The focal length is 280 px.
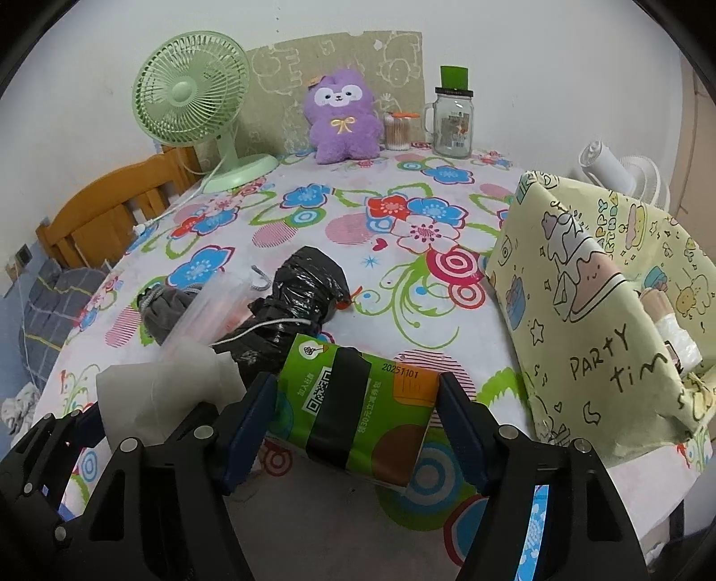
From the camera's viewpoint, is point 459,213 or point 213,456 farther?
point 459,213

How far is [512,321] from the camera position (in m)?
0.157

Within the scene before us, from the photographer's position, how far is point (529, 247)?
0.421ft

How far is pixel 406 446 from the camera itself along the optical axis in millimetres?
96

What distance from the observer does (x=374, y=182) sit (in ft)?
1.205

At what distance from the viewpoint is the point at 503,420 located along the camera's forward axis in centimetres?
13.1

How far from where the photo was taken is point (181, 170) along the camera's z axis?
1.701 feet

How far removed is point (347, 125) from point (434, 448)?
49.3 centimetres

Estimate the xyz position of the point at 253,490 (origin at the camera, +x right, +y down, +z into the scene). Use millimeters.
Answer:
(-55, 99, 116)

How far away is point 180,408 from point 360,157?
1.575 ft

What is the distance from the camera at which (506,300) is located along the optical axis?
0.166m

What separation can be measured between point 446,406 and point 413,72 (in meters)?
0.641

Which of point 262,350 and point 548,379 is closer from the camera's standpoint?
point 548,379

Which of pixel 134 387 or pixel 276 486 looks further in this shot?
pixel 276 486

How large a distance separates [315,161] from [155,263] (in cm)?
35.1

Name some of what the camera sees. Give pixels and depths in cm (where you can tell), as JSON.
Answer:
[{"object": "white fan", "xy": [622, 170]}, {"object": "cotton-swab pot", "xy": [398, 130], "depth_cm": 46.1}, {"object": "green tissue pack", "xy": [358, 402], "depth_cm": 10.9}]

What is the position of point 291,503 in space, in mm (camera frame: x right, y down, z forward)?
(-33, 101, 111)

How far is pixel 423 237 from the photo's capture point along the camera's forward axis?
0.844ft
